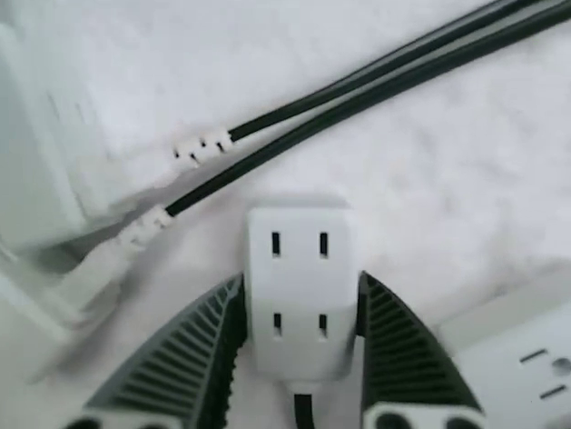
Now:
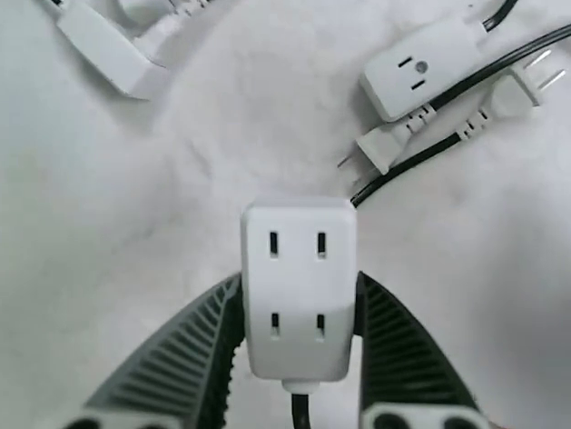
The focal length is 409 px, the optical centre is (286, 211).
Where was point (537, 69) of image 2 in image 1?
out of view
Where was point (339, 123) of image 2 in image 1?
hidden
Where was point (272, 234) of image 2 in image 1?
moved
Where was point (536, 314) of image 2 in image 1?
out of view
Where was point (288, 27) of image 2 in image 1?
hidden
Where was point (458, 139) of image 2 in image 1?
out of view
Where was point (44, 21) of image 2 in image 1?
out of view
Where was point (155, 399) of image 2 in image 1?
on the gripper
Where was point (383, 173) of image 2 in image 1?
out of view
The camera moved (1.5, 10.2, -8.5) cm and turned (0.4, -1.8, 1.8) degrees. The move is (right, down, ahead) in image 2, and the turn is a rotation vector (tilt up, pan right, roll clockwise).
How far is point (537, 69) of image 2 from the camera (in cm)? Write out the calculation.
Same point in image 1: out of view, so can't triangulate
Depth by eye ≈ 20.0 cm
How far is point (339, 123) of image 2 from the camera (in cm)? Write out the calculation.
Same point in image 1: hidden, so can't triangulate
Depth by eye ≈ 21.5 cm
